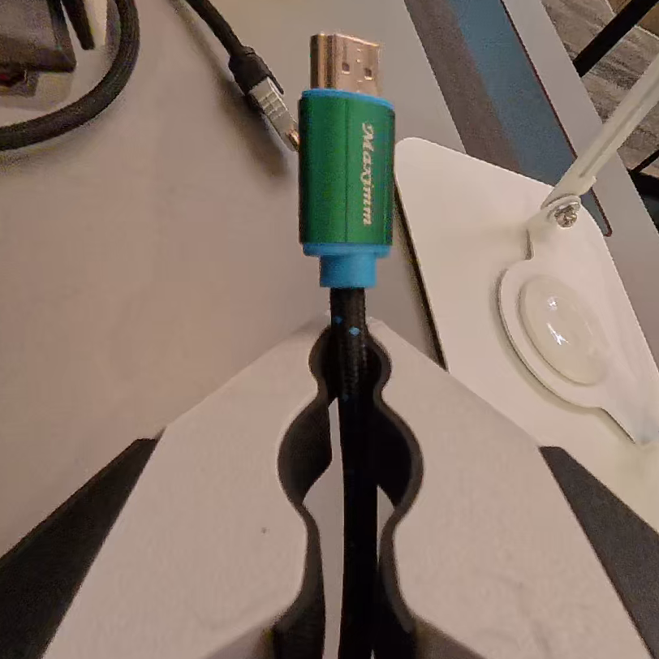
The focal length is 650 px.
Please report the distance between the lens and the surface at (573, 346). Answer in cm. approximately 32.7 cm
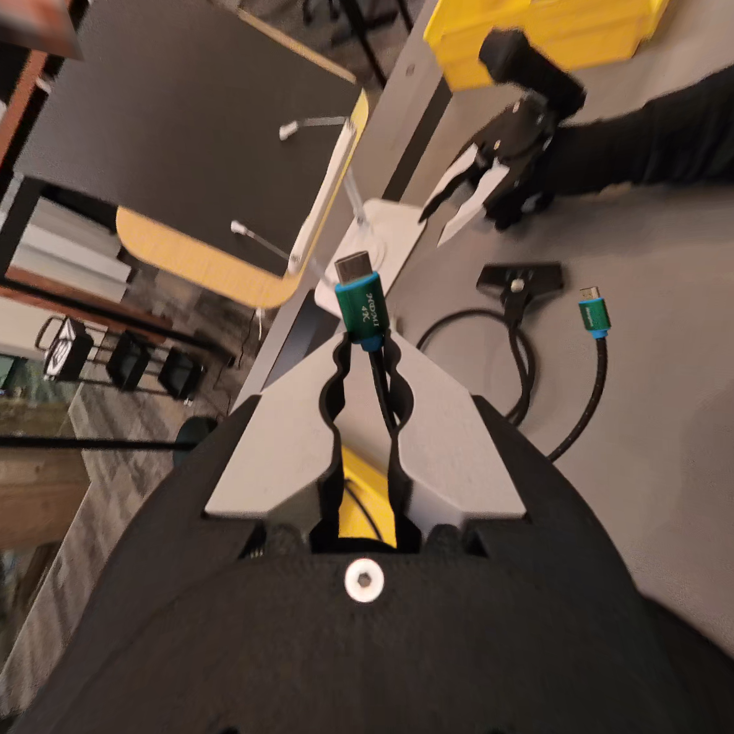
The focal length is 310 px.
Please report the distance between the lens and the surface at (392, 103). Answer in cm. approximately 64.1 cm
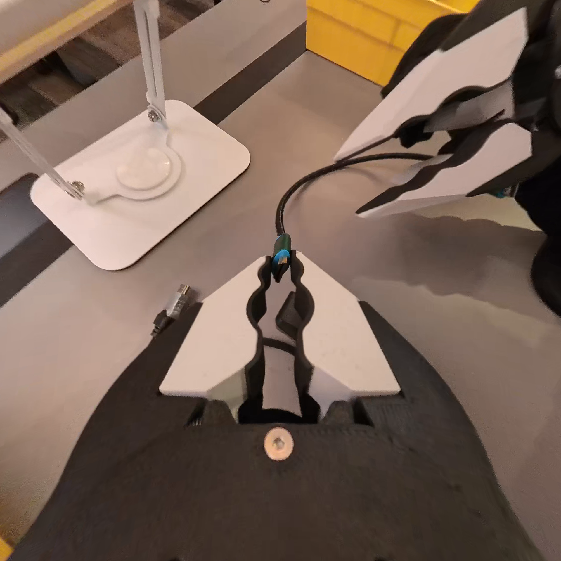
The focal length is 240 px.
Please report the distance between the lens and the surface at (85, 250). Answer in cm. approximately 25.4 cm
